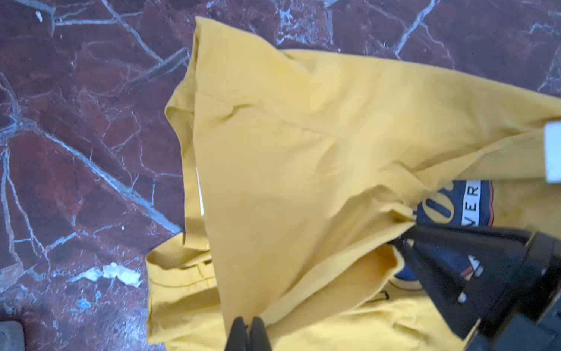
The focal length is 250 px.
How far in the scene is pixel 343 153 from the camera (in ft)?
0.764

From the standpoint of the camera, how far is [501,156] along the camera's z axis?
0.881 feet

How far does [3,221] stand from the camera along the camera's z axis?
173mm

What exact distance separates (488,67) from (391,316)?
10.17 inches

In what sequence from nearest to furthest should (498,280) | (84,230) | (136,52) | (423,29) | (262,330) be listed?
(262,330)
(498,280)
(84,230)
(136,52)
(423,29)

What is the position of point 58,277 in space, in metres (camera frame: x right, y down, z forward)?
(-0.182, 0.078, 0.180)

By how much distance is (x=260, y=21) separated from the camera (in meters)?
0.241

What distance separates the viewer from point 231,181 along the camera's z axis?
0.198m

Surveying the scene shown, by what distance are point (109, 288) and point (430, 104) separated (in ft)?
1.083

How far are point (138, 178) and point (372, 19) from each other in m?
0.264

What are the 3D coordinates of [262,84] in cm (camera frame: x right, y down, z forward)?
(-1.6, -7.1, 21.6)

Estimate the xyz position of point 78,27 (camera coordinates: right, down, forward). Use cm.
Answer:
(-17.4, -11.9, 20.1)

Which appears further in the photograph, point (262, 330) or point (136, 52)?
point (136, 52)

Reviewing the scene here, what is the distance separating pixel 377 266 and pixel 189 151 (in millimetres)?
172

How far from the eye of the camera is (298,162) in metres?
0.219

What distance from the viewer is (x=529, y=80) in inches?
12.08

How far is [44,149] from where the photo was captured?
186mm

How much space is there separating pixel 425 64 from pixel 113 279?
0.349 m

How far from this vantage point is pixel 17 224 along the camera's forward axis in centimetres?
17.6

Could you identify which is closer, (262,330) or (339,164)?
(262,330)

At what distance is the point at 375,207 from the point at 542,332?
0.362ft

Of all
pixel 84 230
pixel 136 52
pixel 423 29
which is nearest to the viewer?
pixel 84 230
